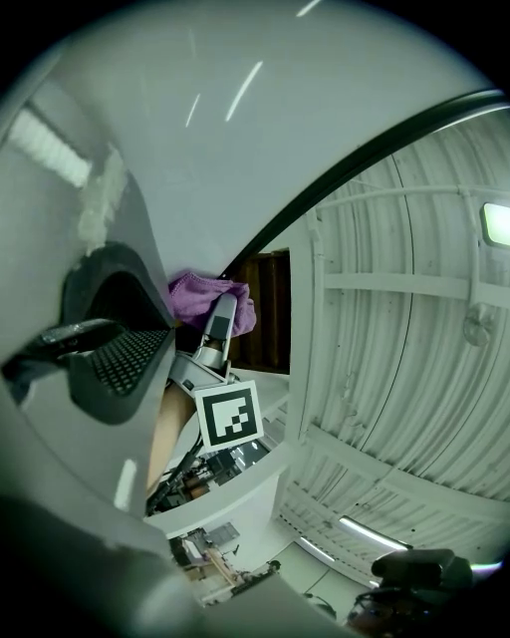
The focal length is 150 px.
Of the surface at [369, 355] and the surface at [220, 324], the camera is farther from the surface at [369, 355].
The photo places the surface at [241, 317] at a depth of twenty-two centimetres.
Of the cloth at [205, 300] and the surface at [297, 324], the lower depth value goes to the cloth at [205, 300].
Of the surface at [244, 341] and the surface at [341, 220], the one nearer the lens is the surface at [341, 220].
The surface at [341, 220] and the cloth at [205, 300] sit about one hundred thirty-six centimetres from each other.
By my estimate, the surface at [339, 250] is one hundred five centimetres from the camera.
